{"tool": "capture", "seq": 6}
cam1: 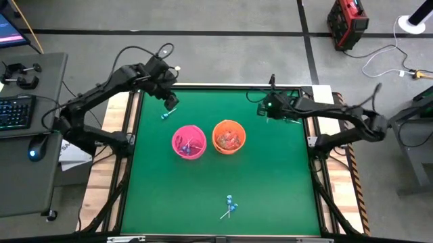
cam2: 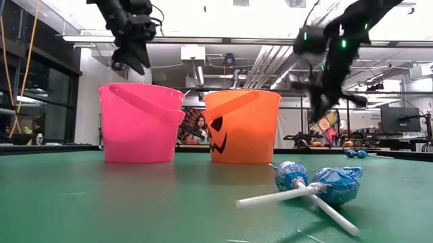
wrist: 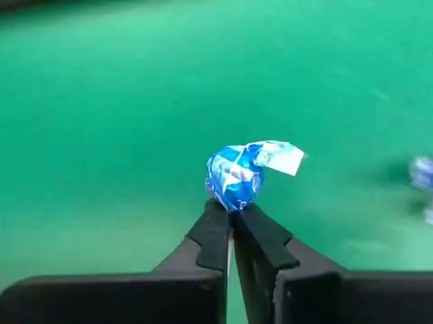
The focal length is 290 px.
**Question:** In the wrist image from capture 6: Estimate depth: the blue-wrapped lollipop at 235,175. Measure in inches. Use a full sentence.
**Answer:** Judging by eye, the blue-wrapped lollipop at 235,175 is 3.9 inches from the camera.

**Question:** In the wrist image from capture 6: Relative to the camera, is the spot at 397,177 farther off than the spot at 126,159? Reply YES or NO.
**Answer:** NO

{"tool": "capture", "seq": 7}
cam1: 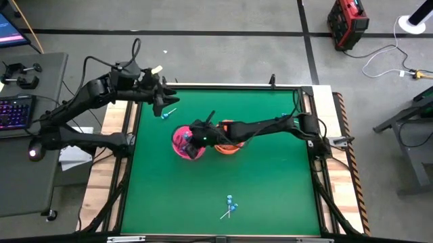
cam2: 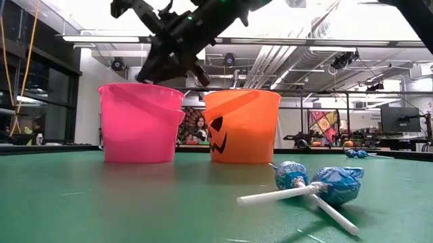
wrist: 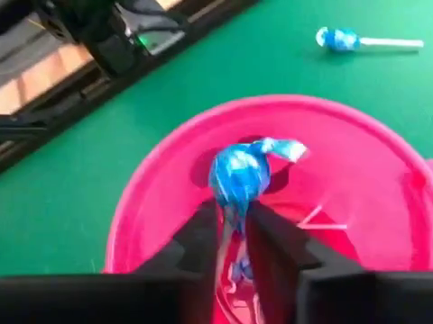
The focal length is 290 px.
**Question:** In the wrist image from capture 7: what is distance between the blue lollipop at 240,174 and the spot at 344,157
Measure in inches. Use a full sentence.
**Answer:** Measured point to point, the blue lollipop at 240,174 and the spot at 344,157 are 2.3 inches apart.

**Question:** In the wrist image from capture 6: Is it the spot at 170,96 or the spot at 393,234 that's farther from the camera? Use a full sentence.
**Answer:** Between the spot at 170,96 and the spot at 393,234, the greater distance from the camera belongs to the spot at 170,96.

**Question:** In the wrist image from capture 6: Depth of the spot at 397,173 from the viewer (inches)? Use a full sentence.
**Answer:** Seen from the camera, the spot at 397,173 lies at a depth of 6.9 inches.

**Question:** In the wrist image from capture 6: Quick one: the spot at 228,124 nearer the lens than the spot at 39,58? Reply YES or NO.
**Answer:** YES

